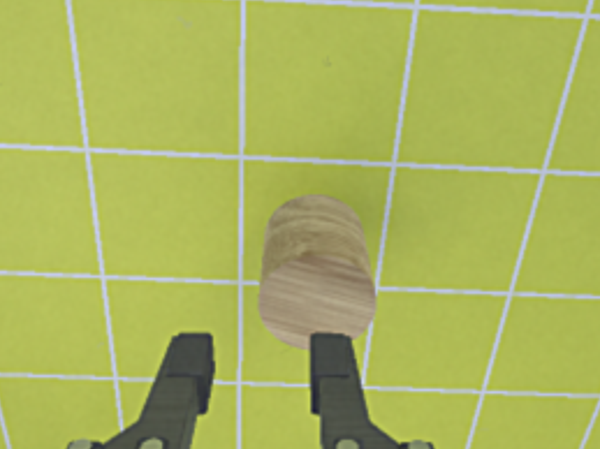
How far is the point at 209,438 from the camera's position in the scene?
0.274m

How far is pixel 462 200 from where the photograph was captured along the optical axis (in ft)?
0.694

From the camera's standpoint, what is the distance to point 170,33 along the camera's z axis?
0.181 metres

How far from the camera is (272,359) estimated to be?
9.83 inches

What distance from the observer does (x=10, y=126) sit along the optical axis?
0.196 meters

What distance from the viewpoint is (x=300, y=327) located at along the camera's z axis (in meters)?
0.189

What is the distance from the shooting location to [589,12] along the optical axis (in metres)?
0.178

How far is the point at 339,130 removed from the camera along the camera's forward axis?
0.198m

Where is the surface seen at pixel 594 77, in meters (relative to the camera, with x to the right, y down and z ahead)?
(0.097, -0.049, 0.189)
